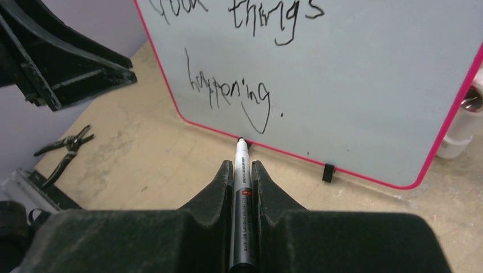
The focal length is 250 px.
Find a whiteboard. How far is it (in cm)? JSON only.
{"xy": [332, 79], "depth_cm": 27.1}
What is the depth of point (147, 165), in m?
0.494
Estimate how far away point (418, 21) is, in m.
0.199
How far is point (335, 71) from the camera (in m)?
0.265
